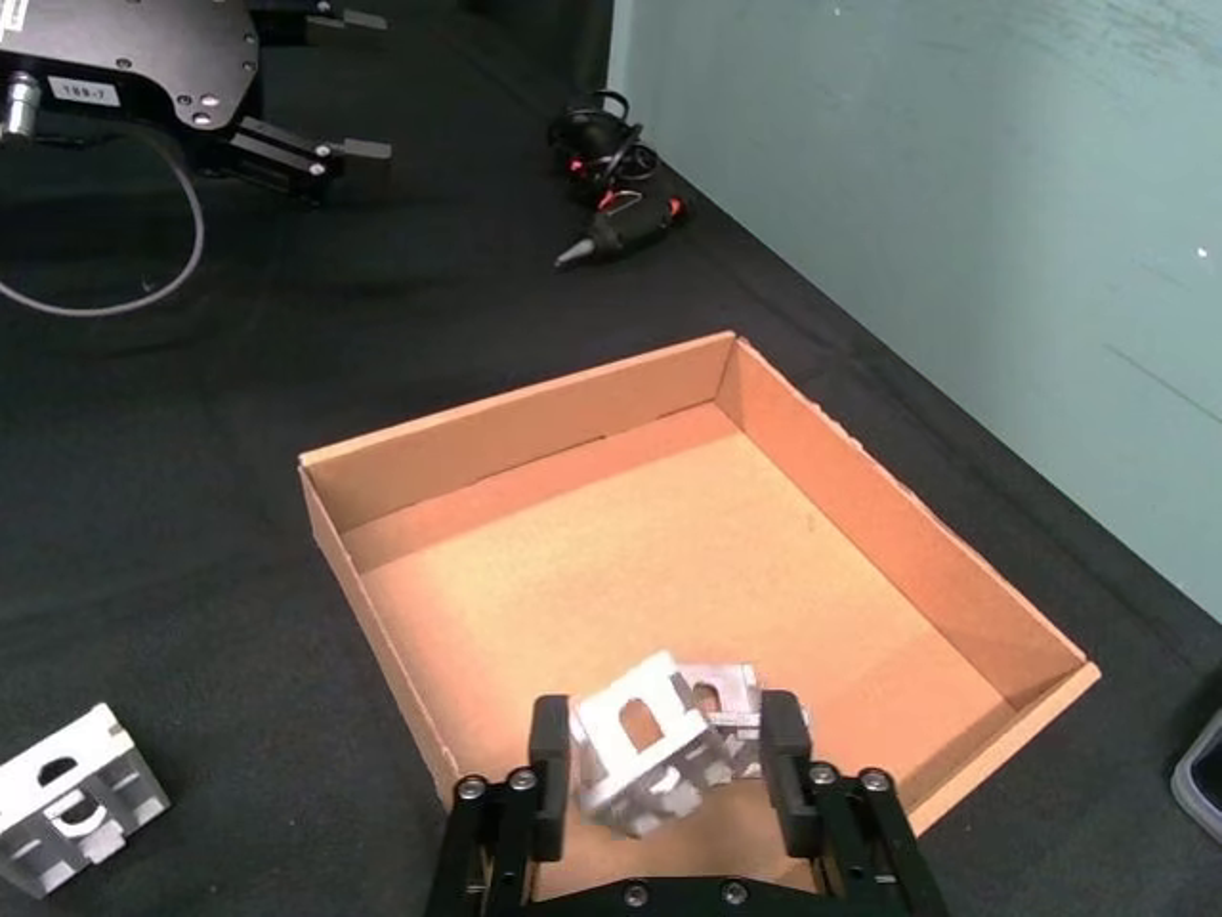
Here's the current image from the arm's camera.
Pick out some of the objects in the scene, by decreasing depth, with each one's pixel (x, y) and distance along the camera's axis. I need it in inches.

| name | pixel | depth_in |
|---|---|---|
| black electric screwdriver | [627, 220] | 17.8 |
| brown cardboard box | [497, 554] | 11.4 |

